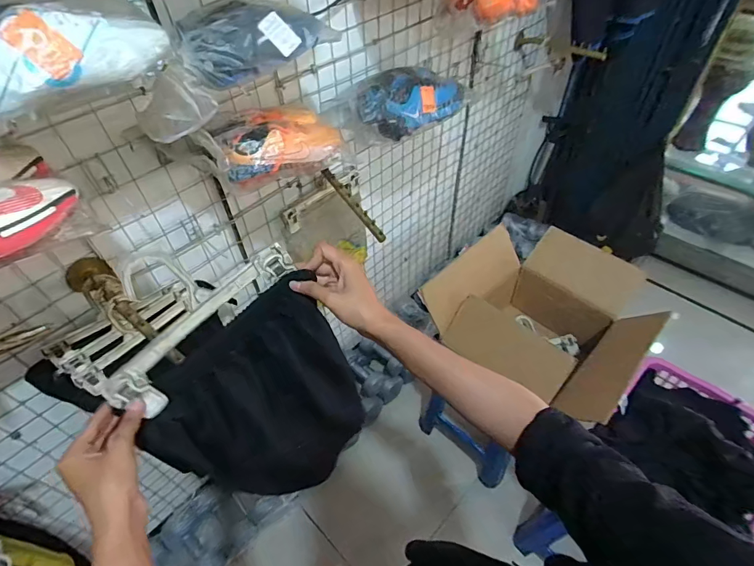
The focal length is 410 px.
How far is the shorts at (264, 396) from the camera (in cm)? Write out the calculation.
Edge pixels: (137, 446), (315, 300)
True size ≈ 32.1 cm
Size in the image = √((315 − 137)² + (446 − 300)²) = 230 px
Depth = focal length × true size / size in the image = 410 × 32.1 / 230 = 57.2 cm
